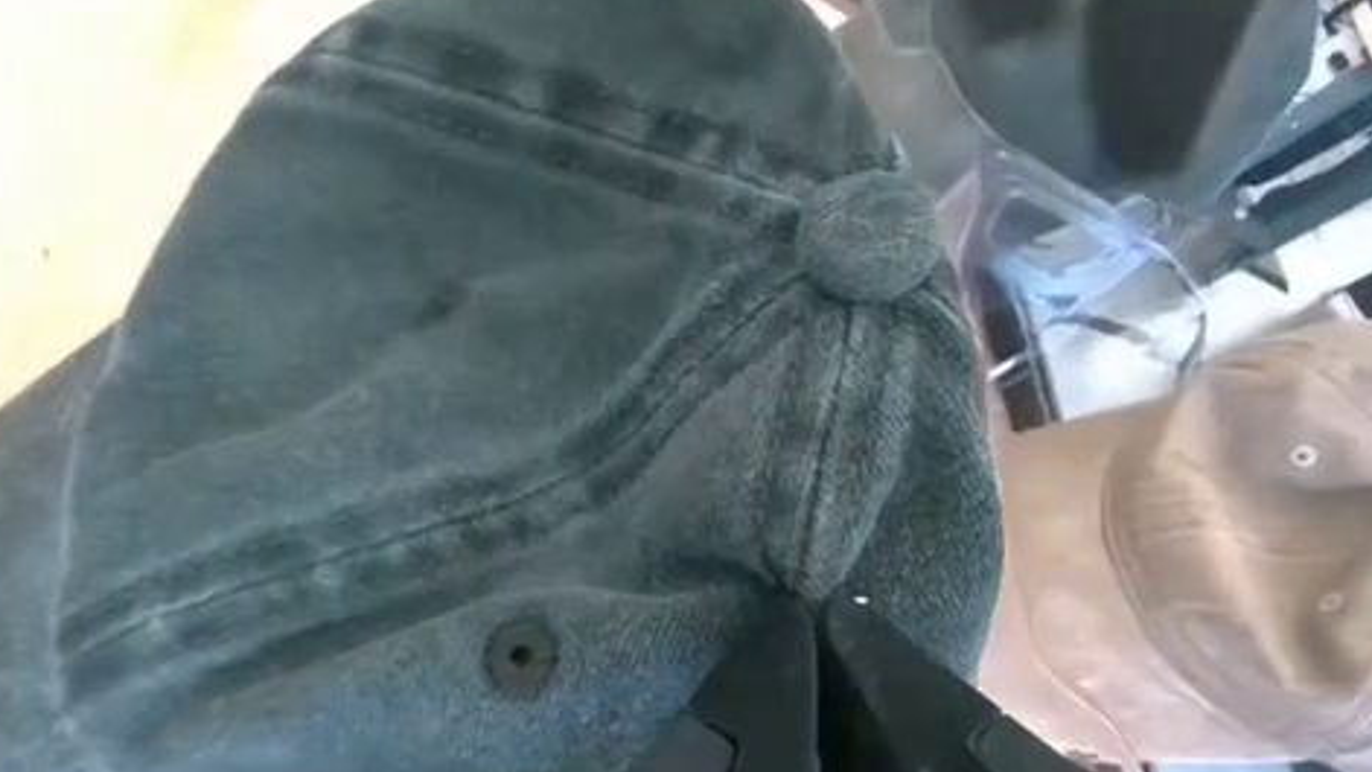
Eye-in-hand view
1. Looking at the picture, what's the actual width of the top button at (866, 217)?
It's about 1.6 centimetres across.
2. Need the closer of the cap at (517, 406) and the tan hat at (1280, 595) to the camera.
The cap is closer.
